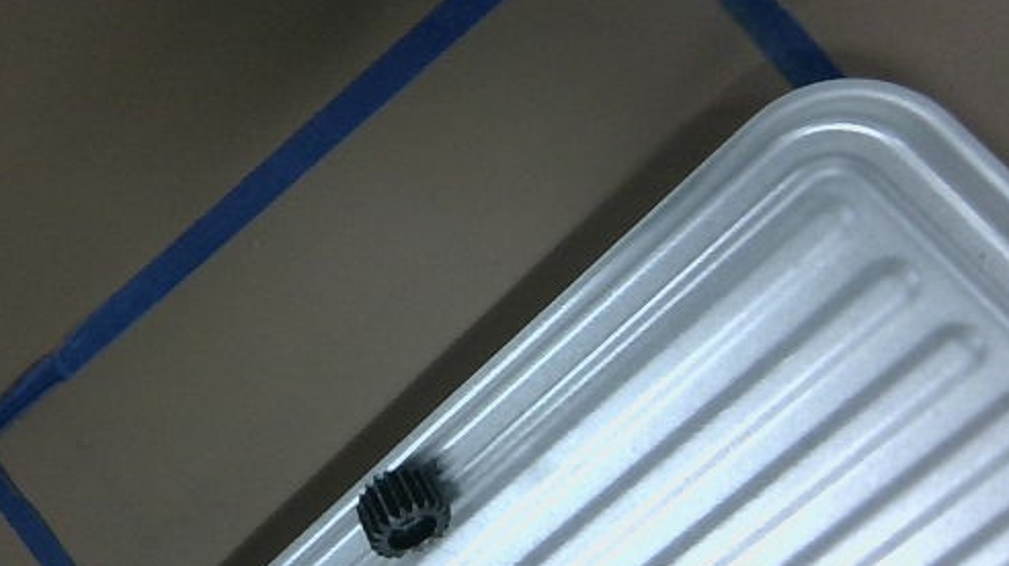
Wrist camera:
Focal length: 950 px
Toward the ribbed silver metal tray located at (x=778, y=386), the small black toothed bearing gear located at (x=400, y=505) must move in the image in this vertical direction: up.
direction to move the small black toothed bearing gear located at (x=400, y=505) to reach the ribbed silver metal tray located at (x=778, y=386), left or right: right
